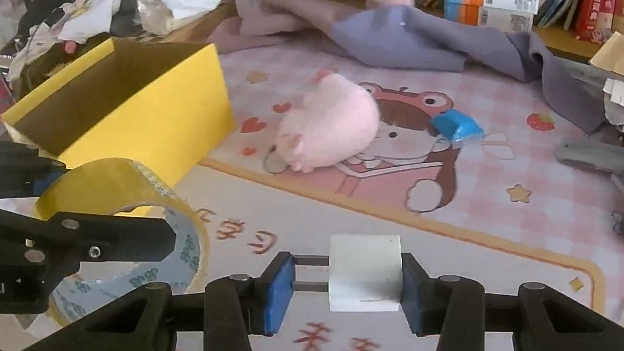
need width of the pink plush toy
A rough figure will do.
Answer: 3 inches
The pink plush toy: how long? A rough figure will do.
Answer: 4 inches
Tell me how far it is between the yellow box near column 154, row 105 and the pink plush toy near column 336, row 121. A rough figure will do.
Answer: 7 inches
